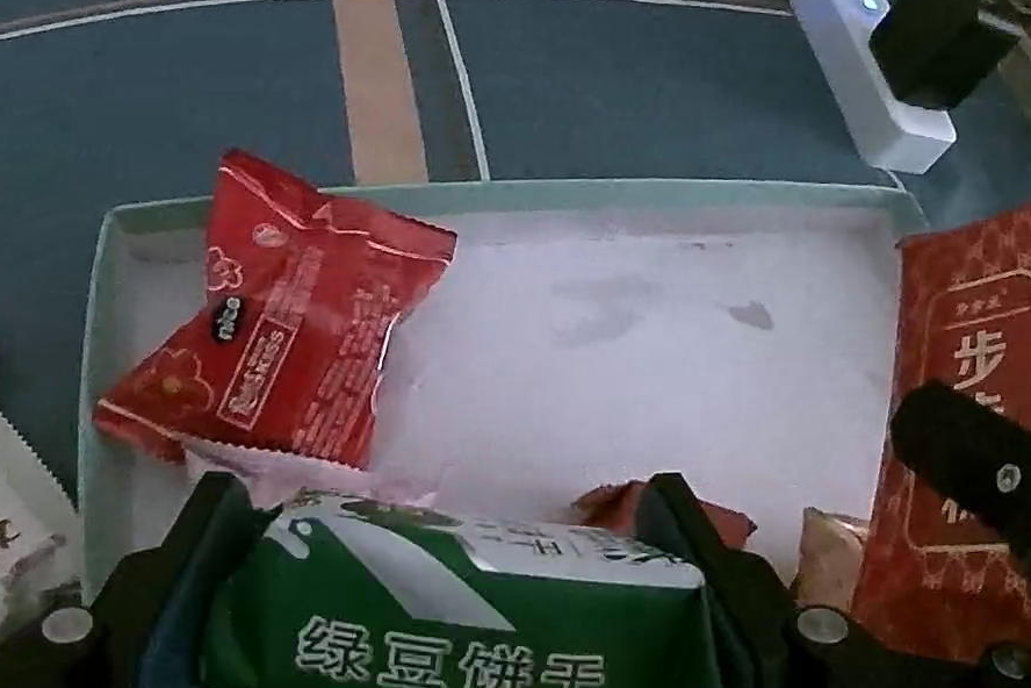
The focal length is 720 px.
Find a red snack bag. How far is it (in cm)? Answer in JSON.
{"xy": [285, 346], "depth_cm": 16.9}
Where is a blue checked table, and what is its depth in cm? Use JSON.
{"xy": [163, 62], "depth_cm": 25.4}
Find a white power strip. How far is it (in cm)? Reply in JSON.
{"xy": [871, 67], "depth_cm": 27.5}
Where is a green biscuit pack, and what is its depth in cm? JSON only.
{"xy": [459, 637], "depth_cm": 8.3}
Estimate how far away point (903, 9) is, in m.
0.251
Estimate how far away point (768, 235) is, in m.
0.252
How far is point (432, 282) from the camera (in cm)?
20.2
